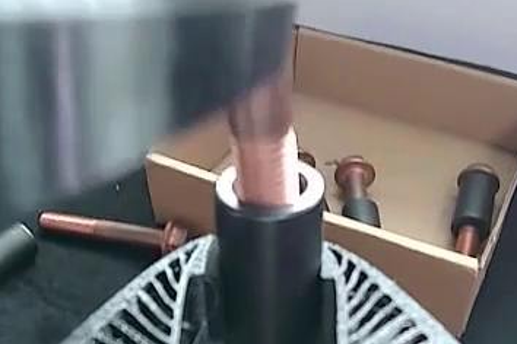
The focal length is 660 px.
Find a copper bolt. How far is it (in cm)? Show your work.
Position in the image: (355, 172)
Endpoints: (335, 177), (374, 177)
Size in pixels = 374 − 335 = 39 px
Physical size ≈ 2.0 cm
Depth = focal length × physical size / size in pixels = 660 × 2.0 / 39 = 33.8 cm
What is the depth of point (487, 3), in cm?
44.2
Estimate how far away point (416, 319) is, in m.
0.101
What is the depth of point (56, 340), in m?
0.265
